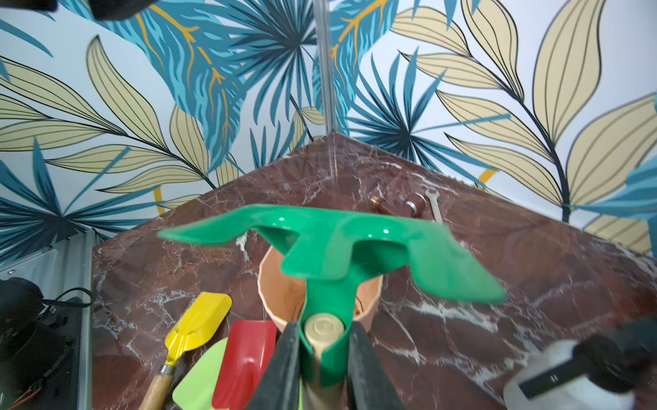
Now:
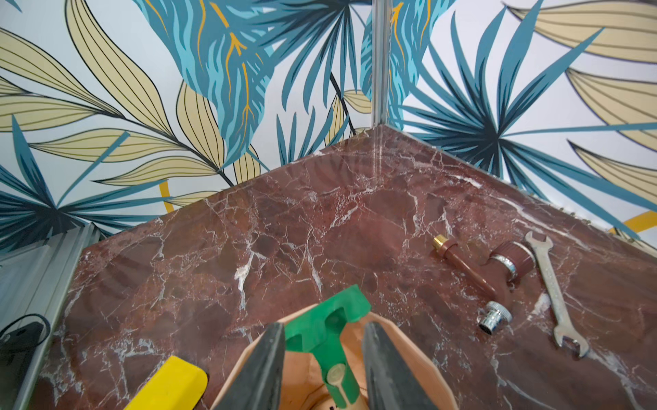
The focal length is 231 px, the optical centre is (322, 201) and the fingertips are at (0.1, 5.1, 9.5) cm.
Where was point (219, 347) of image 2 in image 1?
[235, 283]
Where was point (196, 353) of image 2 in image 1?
[219, 289]
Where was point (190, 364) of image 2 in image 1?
[217, 293]
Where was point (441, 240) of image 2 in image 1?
[375, 199]
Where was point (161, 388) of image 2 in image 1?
[202, 305]
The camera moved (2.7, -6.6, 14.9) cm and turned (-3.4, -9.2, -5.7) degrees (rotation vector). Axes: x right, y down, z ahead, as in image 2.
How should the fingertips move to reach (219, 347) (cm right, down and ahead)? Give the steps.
In image 1: (235, 283)
Lens distortion: small
Corrected for the turn = (235, 283) rotated by (3.4, 9.2, 5.7) degrees = (270, 258)
Shift in y = 258 − 347 = -89 px
Pixels from centre = 258 − 201 = 57 px
Depth = (focal length × move down − pixels from centre × move ahead) ÷ shift = (231 × (-6.6) − 57 × 14.9) ÷ (-89) = (-1524.6 − 849.3) ÷ (-89) = -2373.9 ÷ (-89) = 26.7 cm
Right of the camera ≈ -11.9 cm
Down from the camera ≈ 15.8 cm
Offset = (right, down, depth) − fingertips = (-11.9, 15.8, 26.7) − (0.1, 5.1, 9.5) = (-12.0, 10.7, 17.2) cm
Between the fingers? no
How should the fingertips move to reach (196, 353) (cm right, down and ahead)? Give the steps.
In image 1: (219, 289)
Lens distortion: small
Corrected for the turn = (219, 289) rotated by (3.4, 9.2, 5.7) degrees = (255, 261)
Shift in y = 261 − 353 = -92 px
Pixels from centre = 261 − 201 = 60 px
Depth = (focal length × move down − pixels from centre × move ahead) ÷ shift = (231 × (-6.6) − 60 × 14.9) ÷ (-92) = (-1524.6 − 894) ÷ (-92) = -2418.6 ÷ (-92) = 26.3 cm
Right of the camera ≈ -14.5 cm
Down from the camera ≈ 16.3 cm
Offset = (right, down, depth) − fingertips = (-14.5, 16.3, 26.3) − (0.1, 5.1, 9.5) = (-14.6, 11.2, 16.8) cm
Between the fingers? no
